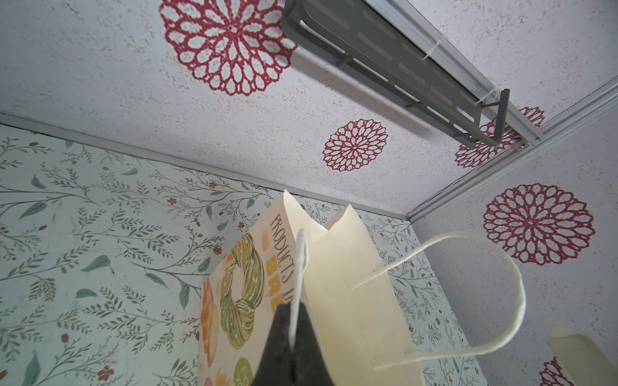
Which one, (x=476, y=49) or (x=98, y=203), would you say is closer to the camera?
(x=98, y=203)

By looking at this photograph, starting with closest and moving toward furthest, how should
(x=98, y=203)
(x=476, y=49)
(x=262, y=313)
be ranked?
1. (x=262, y=313)
2. (x=98, y=203)
3. (x=476, y=49)

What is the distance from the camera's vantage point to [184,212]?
426 millimetres

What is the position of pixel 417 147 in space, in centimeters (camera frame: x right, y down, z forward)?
(35.8, -11.6, 60.9)

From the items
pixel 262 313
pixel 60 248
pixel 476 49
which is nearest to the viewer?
pixel 262 313

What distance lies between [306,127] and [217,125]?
0.654ft

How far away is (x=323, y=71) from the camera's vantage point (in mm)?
413

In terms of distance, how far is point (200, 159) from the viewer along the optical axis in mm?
529

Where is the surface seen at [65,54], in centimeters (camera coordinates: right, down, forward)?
(-34.9, -19.9, 33.4)

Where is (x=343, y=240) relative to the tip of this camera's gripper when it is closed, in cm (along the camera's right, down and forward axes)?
(5.6, -0.2, 13.3)

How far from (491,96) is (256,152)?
529 mm

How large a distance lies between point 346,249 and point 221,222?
304mm

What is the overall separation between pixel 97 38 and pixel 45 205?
250 millimetres

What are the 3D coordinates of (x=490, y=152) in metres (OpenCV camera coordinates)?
(0.612, -0.112, 0.661)

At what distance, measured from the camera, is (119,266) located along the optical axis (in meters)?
0.329

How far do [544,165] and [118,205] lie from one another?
103.0 cm

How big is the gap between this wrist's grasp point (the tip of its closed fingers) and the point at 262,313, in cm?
11.3

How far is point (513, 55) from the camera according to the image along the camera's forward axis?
429 mm

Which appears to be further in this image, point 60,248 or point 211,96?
point 211,96

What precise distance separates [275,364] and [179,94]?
45.5 centimetres

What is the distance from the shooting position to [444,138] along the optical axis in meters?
0.595

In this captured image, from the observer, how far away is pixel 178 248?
384mm

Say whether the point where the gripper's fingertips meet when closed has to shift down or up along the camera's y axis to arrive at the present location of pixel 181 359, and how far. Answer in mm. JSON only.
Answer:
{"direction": "down", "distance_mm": 171}

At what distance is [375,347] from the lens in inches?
7.39

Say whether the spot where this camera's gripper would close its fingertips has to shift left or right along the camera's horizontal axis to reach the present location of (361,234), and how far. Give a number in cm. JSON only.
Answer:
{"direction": "right", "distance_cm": 7.5}

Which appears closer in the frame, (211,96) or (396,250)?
(211,96)

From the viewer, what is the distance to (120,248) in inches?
13.47
